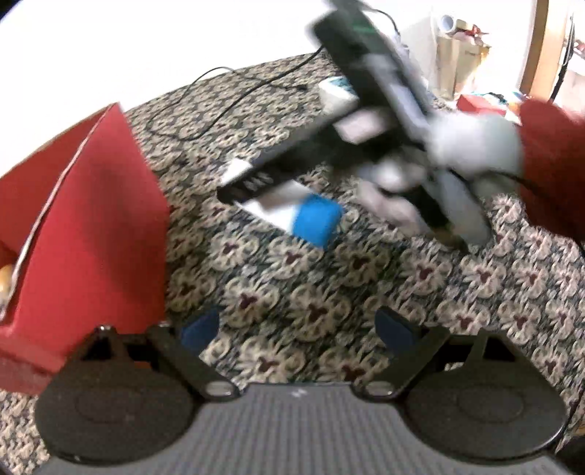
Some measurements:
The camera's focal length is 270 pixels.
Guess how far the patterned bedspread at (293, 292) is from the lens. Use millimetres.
191 mm
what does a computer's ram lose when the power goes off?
the data stored in it
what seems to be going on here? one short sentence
someone seems to be using a hand-held gripper to move small things around on a patterned cloth.
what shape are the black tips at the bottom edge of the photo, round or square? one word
round
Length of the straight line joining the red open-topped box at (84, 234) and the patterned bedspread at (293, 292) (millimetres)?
140 mm
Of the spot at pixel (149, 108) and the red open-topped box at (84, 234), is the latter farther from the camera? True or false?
false
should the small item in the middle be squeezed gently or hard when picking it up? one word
gently
